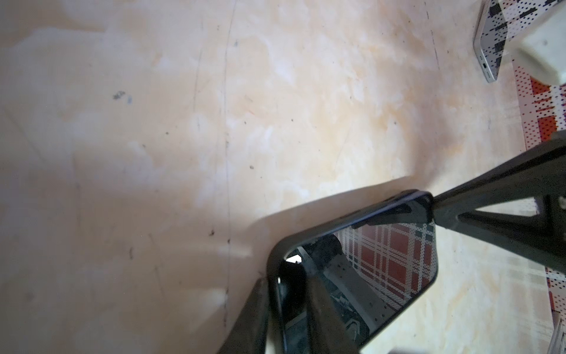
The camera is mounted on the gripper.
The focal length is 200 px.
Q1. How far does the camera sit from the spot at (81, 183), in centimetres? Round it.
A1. 7

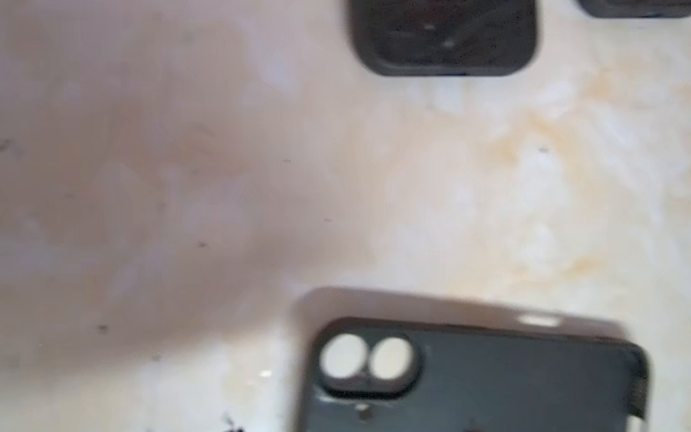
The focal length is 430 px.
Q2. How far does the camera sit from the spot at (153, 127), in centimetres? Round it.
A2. 13

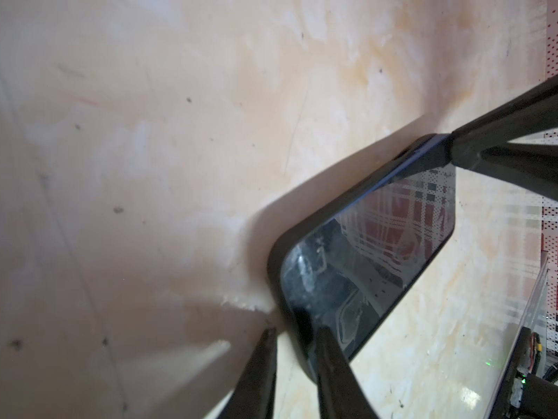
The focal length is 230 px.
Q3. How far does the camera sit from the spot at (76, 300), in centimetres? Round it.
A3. 7

